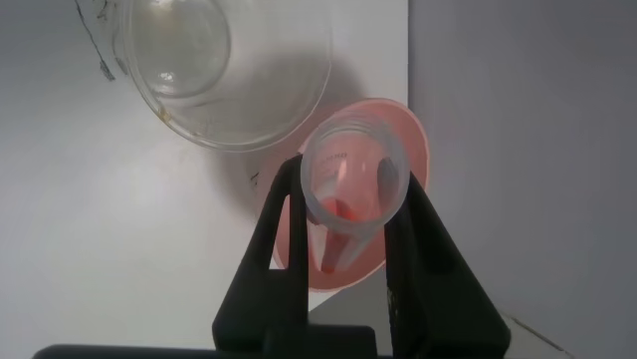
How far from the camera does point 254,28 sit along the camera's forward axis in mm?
221

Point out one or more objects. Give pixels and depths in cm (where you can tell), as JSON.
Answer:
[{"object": "pink bowl", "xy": [416, 135], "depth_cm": 25.6}, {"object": "red pigment test tube", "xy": [343, 212]}, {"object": "beaker", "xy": [229, 69]}]

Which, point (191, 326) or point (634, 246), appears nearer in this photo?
point (634, 246)

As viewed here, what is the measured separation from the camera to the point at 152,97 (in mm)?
199

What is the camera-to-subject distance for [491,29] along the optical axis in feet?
0.80

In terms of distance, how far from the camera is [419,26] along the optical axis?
0.29m

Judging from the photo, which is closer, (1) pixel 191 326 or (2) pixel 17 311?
(2) pixel 17 311

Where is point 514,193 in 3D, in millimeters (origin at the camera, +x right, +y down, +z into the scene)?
(175, 10, 283)

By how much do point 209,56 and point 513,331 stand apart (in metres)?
0.39

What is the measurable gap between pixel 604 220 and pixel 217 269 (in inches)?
11.83

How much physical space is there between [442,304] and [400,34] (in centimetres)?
28.8

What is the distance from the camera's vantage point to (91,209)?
0.20 meters

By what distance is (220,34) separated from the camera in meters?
0.21

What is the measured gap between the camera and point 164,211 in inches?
9.04

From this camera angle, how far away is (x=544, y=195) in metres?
0.26

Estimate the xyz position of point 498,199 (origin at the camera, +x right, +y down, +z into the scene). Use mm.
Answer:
(169, 16, 299)
